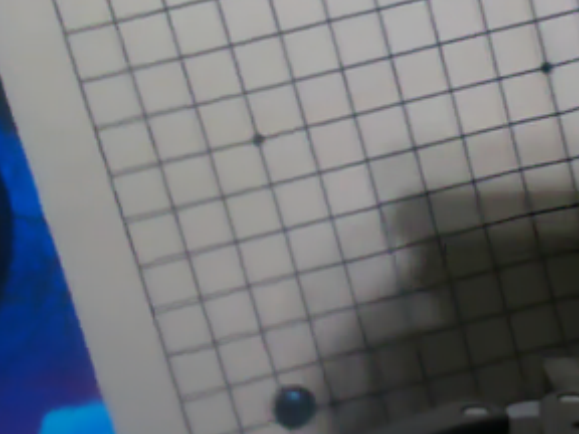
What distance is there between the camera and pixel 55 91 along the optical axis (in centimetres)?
44.0

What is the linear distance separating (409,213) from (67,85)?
17.0cm

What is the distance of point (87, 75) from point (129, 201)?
0.203 ft

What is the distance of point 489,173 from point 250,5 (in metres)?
0.138

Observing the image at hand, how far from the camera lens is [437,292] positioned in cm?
44.3

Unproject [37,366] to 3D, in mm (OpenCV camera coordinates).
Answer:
(-119, 71, 466)

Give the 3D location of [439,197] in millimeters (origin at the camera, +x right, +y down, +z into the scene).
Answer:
(72, -9, 434)

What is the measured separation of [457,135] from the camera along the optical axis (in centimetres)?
42.7

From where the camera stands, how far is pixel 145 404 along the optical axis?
46.5cm

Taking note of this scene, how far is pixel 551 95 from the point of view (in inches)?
16.52

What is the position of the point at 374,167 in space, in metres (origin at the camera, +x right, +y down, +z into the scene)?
(0.041, -0.023, 0.434)

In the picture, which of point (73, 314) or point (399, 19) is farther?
point (73, 314)

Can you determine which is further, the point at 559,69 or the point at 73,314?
the point at 73,314

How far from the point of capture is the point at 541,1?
41.2 cm

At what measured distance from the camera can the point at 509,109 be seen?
42.3 centimetres

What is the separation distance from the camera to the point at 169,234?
44.8 cm

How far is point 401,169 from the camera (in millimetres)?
433

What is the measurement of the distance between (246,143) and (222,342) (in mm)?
99

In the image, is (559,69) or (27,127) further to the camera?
(27,127)

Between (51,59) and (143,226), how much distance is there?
87 millimetres

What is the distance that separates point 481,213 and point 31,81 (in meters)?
0.219
